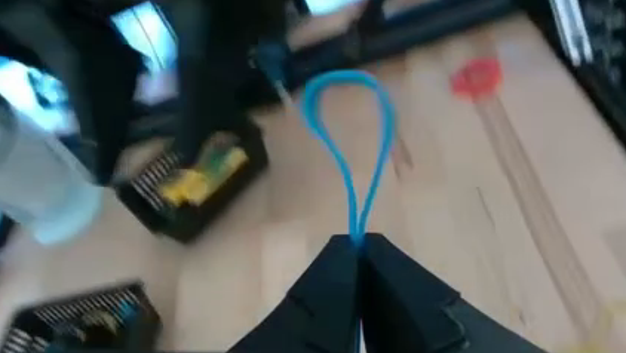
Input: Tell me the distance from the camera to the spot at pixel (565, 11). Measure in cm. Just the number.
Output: 48.1
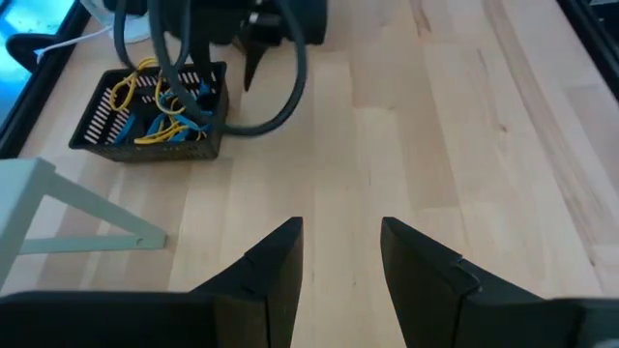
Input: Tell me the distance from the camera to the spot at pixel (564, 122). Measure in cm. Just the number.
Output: 33.2
